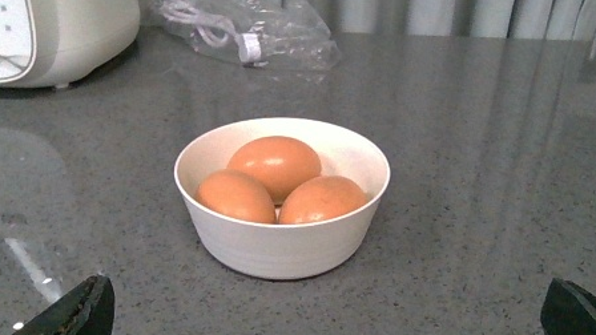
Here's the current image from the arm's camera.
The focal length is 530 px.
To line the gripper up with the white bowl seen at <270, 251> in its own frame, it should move 0.011 m to the left and 0.093 m down.
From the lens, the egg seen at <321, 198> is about 0.270 m away.
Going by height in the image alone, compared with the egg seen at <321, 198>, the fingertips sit lower.
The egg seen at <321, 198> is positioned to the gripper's right.
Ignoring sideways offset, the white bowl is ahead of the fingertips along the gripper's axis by 0.131 m.
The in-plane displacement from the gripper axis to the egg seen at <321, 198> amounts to 0.014 m to the right and 0.076 m down.
